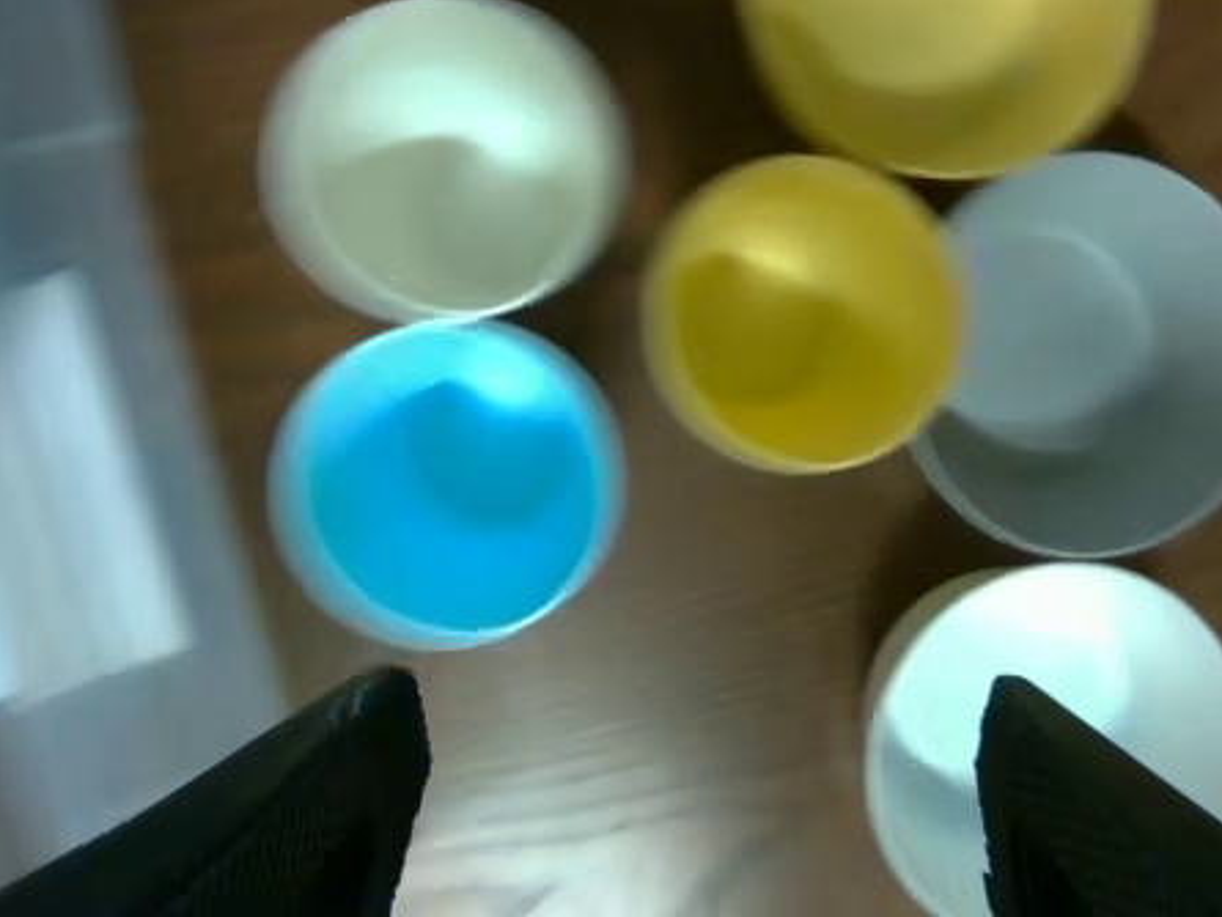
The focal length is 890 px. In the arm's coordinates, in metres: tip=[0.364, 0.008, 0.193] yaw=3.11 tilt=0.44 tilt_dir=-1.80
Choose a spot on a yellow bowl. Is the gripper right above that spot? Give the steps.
Yellow bowl: pixel (946, 39)
Where the gripper would land: (633, 527)
Error right in the image ≈ 0.104 m
Error up in the image ≈ 0.165 m
Image right, in the arm's axes = (cos(yaw), sin(yaw)) = (cos(3.11), sin(3.11)) = (-1.000, 0.032)
Image up, in the arm's axes = (-sin(yaw), cos(yaw)) = (-0.032, -1.000)
Move = error right * image right + error up * image up = 0.104 * (-1.000, 0.032) + 0.165 * (-0.032, -1.000) = (-0.109, -0.162) m
Goal = tip + move = (0.364, 0.008) + (-0.109, -0.162) = (0.255, -0.154) m
Distance to move = sqrt((-0.109)^2 + (-0.162)^2) = 0.195 m
Lined up (within 0.02 m)? 0.195 >= 0.02, so no
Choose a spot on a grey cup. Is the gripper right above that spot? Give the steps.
Grey cup: pixel (1099, 350)
Where the gripper would land: (633, 527)
Error right in the image ≈ 0.161 m
Error up in the image ≈ 0.062 m
Image right, in the arm's axes = (cos(yaw), sin(yaw)) = (cos(3.11), sin(3.11)) = (-1.000, 0.032)
Image up, in the arm's axes = (-sin(yaw), cos(yaw)) = (-0.032, -1.000)
Move = error right * image right + error up * image up = 0.161 * (-1.000, 0.032) + 0.062 * (-0.032, -1.000) = (-0.163, -0.057) m
Goal = tip + move = (0.364, 0.008) + (-0.163, -0.057) = (0.201, -0.049) m
Distance to move = sqrt((-0.163)^2 + (-0.057)^2) = 0.173 m
Lined up (within 0.02 m)? 0.173 >= 0.02, so no
